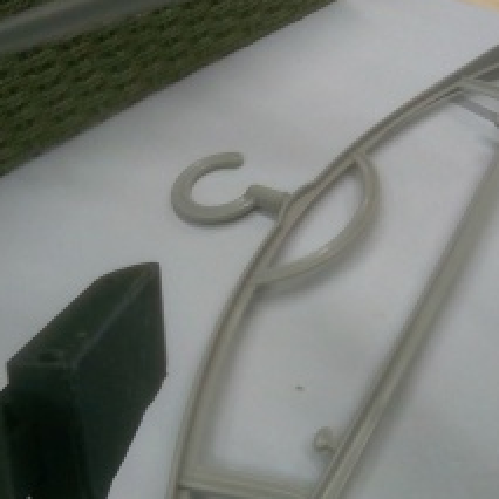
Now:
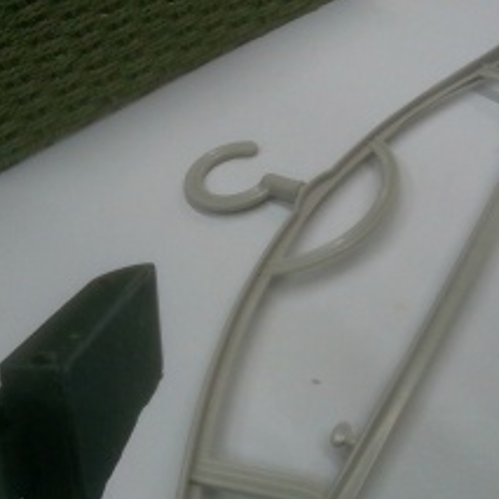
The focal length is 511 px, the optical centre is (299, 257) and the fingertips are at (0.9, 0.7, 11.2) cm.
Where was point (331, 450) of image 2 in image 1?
[314, 454]
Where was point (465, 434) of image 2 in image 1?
[442, 437]
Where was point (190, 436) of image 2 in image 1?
[179, 443]
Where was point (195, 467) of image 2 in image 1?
[183, 472]
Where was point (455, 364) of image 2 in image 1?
[433, 369]
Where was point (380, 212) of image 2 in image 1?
[362, 221]
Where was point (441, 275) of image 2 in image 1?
[420, 283]
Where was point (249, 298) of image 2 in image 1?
[235, 307]
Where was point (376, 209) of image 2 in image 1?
[357, 219]
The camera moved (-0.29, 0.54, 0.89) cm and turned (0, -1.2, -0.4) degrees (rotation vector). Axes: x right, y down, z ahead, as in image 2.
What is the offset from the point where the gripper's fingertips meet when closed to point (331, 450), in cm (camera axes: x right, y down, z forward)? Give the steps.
In image 1: (314, 454)
Lens distortion: small
Corrected for the turn = (314, 454) rotated by (0, 1.2, 0.4) degrees = (323, 454)
Parallax in x = 323 − 331 = -8 px, too small to triangulate
Depth by eye ≈ 20.6 cm
Right of the camera = (x − centre x) × depth / focal length = (331 − 299) × 20.6 / 511 = 1.3 cm
Down from the camera = (y − centre y) × depth / focal length = (450 − 257) × 20.6 / 511 = 7.8 cm
Offset = (right, down, depth) − fingertips = (1.3, 7.8, 20.6) − (0.9, 0.7, 11.2) = (0.4, 7.1, 9.4) cm
Would closing now pinch that exact spot? no
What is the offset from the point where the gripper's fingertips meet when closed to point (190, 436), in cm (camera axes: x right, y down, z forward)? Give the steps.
In image 1: (179, 443)
Lens distortion: small
Corrected for the turn = (179, 443) rotated by (0, 1.2, 0.4) degrees = (189, 441)
Parallax in y = 441 − 436 = 5 px, too small to triangulate
Depth by eye ≈ 20.8 cm
Right of the camera = (x − centre x) × depth / focal length = (190 − 299) × 20.8 / 511 = -4.4 cm
Down from the camera = (y − centre y) × depth / focal length = (436 − 257) × 20.8 / 511 = 7.3 cm
Offset = (right, down, depth) − fingertips = (-4.4, 7.3, 20.8) − (0.9, 0.7, 11.2) = (-5.3, 6.6, 9.6) cm
Would closing now pinch that exact spot? no
